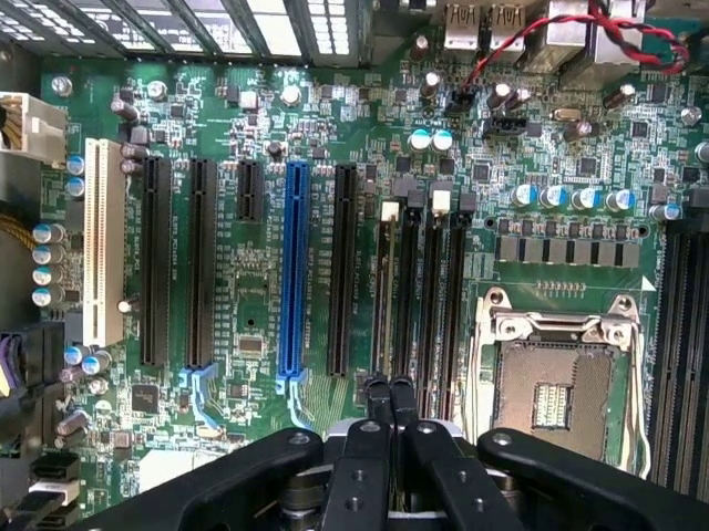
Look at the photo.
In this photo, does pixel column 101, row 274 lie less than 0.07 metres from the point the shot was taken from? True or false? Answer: false
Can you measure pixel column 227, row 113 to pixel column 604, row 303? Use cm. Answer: 18.4 centimetres
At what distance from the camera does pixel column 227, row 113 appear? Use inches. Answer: 7.4 inches
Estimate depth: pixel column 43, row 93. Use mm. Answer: 188 millimetres
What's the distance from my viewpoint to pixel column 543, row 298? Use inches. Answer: 7.5 inches
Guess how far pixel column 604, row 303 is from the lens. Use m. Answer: 0.189 metres
